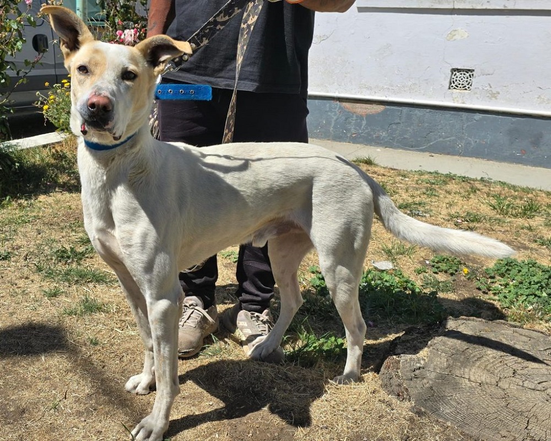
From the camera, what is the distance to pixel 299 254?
2.98 metres

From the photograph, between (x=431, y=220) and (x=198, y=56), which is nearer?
(x=198, y=56)

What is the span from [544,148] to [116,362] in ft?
21.8

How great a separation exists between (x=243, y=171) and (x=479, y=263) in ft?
8.57

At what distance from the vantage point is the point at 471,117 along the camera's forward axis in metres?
7.58

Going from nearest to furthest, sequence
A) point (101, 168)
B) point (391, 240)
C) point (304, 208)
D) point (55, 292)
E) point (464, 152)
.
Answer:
point (101, 168) < point (304, 208) < point (55, 292) < point (391, 240) < point (464, 152)

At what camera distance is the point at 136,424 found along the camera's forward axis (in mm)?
2418

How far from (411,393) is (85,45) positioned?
2106 millimetres

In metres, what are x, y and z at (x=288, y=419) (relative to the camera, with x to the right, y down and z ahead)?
(0.07, 0.96, 2.53)

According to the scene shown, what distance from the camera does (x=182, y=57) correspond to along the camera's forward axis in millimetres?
2664

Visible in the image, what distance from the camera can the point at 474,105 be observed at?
752 cm

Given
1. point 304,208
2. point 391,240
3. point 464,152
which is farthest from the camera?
point 464,152

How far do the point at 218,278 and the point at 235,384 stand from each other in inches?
51.3

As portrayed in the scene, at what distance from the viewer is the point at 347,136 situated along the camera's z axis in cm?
855

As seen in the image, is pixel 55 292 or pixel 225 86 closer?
pixel 225 86

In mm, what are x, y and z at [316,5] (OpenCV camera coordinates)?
(198, -1038, 2531)

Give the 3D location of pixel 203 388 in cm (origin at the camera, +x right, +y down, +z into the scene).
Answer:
(-38, 88, 274)

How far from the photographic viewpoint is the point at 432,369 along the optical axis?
8.52 ft

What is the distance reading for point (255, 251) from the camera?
3.28 m

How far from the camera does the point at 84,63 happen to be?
2012 mm

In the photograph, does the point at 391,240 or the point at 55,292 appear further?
the point at 391,240

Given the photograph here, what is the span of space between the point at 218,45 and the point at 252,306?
1.57 metres

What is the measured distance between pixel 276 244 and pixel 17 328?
1627 mm
